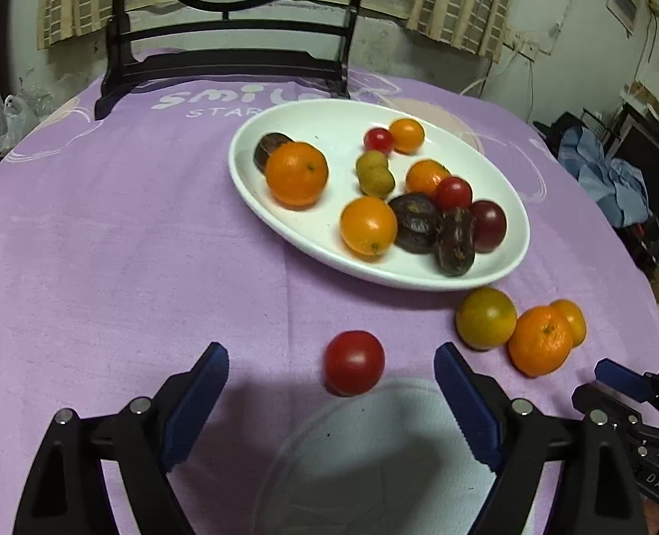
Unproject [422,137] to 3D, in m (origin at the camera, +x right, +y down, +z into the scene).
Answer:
(0.097, -0.135, 0.280)

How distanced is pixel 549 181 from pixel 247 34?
3.137 feet

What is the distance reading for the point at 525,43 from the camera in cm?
72.9

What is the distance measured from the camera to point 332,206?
0.721 ft

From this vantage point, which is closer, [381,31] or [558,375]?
[558,375]

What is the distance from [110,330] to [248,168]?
147 mm

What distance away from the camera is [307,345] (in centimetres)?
15.3

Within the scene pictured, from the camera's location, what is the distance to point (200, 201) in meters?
0.202

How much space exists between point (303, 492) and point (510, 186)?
295 mm

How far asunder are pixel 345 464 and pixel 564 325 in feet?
0.501

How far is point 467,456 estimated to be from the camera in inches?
4.95

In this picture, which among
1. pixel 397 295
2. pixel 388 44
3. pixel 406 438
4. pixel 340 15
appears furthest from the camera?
pixel 388 44

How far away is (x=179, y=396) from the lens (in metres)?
0.075

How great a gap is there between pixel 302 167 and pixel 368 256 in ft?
0.233

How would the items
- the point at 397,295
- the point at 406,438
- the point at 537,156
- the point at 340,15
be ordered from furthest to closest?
the point at 340,15 → the point at 537,156 → the point at 397,295 → the point at 406,438

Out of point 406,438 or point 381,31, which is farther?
point 381,31

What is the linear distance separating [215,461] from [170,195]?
0.184m

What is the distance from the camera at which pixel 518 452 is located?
0.170 ft

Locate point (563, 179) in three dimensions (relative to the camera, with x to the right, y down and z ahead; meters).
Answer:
(0.376, -0.141, 0.357)

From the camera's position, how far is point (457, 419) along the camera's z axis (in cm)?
8.8

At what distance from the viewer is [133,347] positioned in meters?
0.131

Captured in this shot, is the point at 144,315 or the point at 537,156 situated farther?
the point at 537,156

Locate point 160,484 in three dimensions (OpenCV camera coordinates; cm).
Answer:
(-3.6, 4.6, 4.3)
